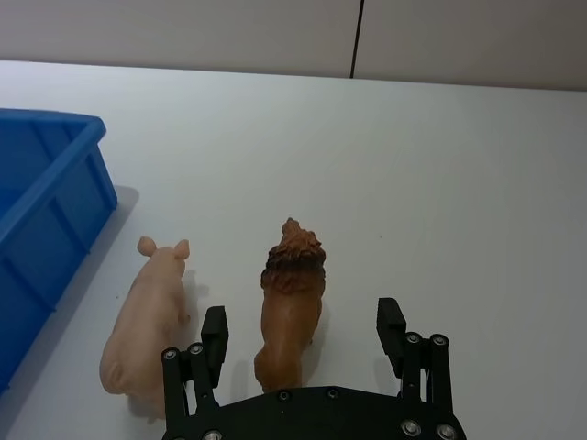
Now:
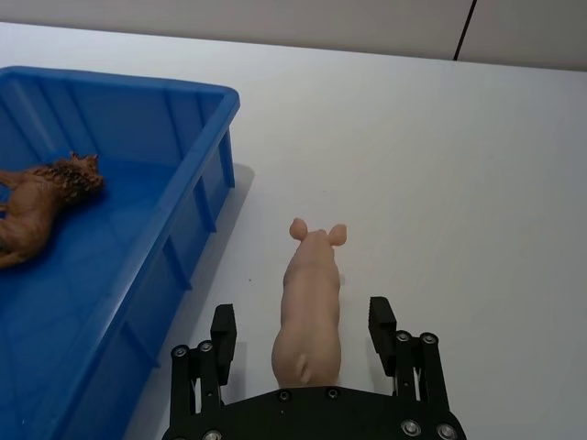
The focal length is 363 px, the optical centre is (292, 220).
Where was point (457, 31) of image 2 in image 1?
[347, 51]
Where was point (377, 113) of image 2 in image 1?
[268, 130]
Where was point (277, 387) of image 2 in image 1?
[127, 397]
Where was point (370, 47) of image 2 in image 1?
[271, 68]
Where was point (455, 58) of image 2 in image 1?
[351, 75]
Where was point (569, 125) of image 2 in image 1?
[442, 133]
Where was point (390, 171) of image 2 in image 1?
[271, 185]
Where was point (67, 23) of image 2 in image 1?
out of view
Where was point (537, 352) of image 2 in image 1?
[376, 342]
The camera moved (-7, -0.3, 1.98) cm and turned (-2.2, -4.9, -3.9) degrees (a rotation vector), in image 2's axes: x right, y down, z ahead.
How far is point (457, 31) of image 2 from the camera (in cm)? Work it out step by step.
Same point in image 1: (347, 51)
Lens distortion: small
Without the rotation = (347, 51) rotated by (2.2, 4.9, 3.9) degrees = (393, 36)
Parallax in x = 393 - 457 = -64 px
Pixels from centre = 393 - 292 = 101 px
Depth = (focal length * move right - pixels from centre * move ahead) / parallax = (363 * (-7) - 101 * 1.98) / (-64) = (-2541 - 199.98) / (-64) = -2740.98 / (-64) = 42.8 cm
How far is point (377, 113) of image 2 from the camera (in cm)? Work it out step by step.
Same point in image 1: (268, 130)
Lens distortion: small
Without the rotation = (268, 130) rotated by (2.2, 4.9, 3.9) degrees = (306, 115)
Parallax in x = 306 - 377 = -71 px
Pixels from centre = 306 - 292 = 14 px
Depth = (focal length * move right - pixels from centre * move ahead) / parallax = (363 * (-7) - 14 * 1.98) / (-71) = (-2541 - 27.72) / (-71) = -2568.72 / (-71) = 36.2 cm
